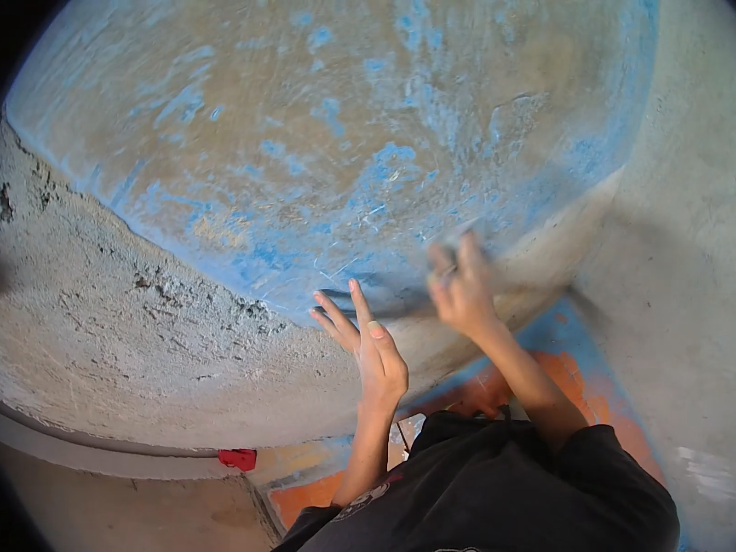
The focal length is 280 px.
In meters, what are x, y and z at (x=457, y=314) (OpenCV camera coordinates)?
(0.130, 0.056, 0.395)

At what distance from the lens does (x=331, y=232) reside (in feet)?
0.935

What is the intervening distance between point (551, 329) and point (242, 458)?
1.909 m

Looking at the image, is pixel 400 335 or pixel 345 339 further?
pixel 400 335

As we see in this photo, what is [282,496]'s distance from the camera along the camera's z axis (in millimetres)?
1314

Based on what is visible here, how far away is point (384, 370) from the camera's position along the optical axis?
0.322 meters

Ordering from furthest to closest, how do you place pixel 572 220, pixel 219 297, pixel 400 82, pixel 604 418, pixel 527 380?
pixel 604 418 → pixel 572 220 → pixel 527 380 → pixel 219 297 → pixel 400 82

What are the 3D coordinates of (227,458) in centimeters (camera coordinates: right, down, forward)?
(-90.8, 110.2, 132.1)

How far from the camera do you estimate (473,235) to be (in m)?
0.377

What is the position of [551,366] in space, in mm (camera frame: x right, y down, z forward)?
(858, 425, 1081)

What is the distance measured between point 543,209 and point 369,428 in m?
0.460

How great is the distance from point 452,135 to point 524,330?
120.3 centimetres

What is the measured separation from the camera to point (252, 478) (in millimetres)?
1378

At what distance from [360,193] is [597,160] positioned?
471mm

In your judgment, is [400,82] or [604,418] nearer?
[400,82]

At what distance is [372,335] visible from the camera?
1.057ft

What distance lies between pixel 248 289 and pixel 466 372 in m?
1.189

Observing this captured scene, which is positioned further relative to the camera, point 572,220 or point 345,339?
point 572,220

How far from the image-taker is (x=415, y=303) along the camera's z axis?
0.487 meters

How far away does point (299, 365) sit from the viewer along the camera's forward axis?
0.480 m

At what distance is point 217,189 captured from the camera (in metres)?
0.194

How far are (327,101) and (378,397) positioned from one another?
1.055 feet

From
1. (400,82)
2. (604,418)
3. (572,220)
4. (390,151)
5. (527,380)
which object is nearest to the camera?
(400,82)
